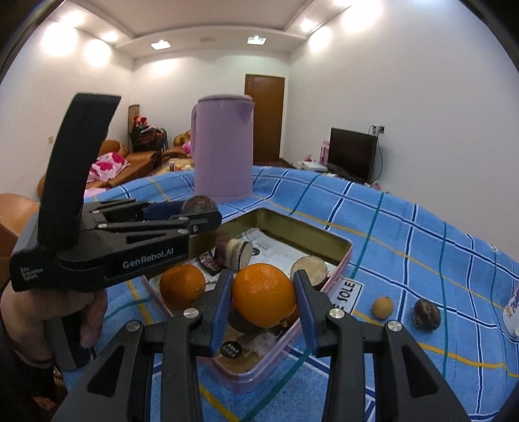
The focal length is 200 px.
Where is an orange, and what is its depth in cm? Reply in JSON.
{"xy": [263, 294], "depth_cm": 10.3}
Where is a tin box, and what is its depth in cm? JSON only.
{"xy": [344, 260], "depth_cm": 19.4}
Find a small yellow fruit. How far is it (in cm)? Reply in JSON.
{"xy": [382, 307], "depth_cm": 16.8}
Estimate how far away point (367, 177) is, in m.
1.561
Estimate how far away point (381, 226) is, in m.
0.316
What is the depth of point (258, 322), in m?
0.104
